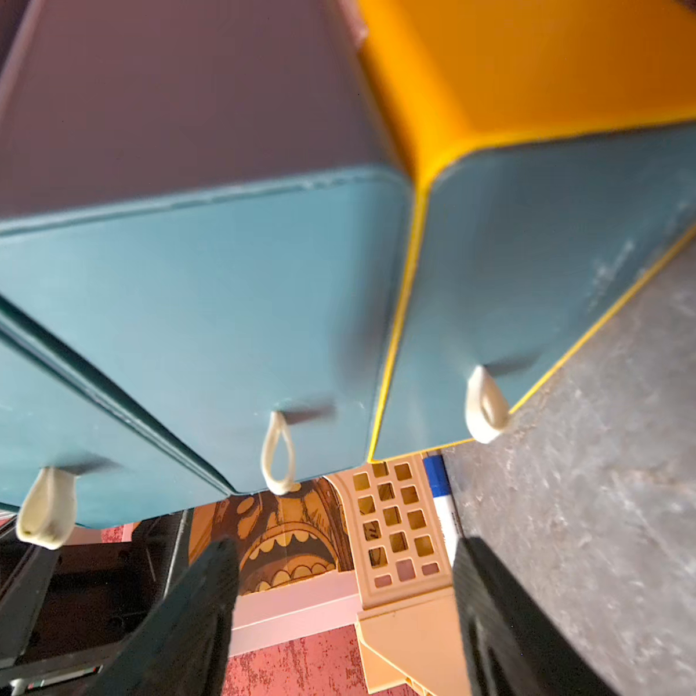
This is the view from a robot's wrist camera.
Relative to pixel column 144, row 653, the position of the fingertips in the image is higher.
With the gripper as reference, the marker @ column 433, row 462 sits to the right.
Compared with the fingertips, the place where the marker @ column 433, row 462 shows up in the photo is higher.
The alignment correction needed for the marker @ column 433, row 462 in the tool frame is 0.080 meters to the right and 0.148 meters down.
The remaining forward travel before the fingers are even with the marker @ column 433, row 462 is 0.194 meters.
